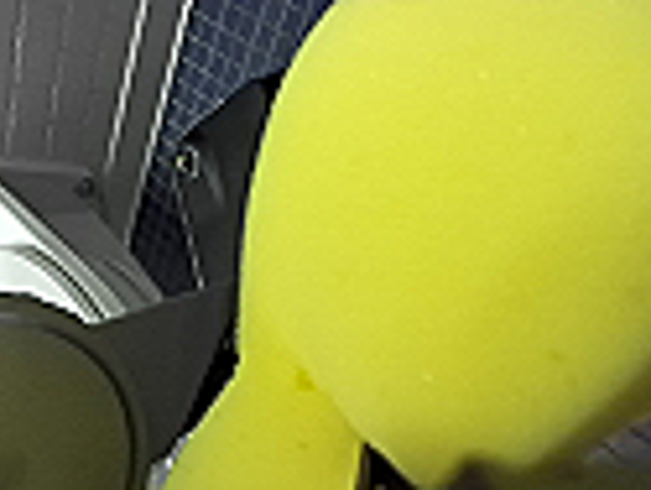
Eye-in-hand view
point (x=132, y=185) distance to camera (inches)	49.3
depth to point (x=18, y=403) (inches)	6.9
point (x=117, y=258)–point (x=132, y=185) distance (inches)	11.3
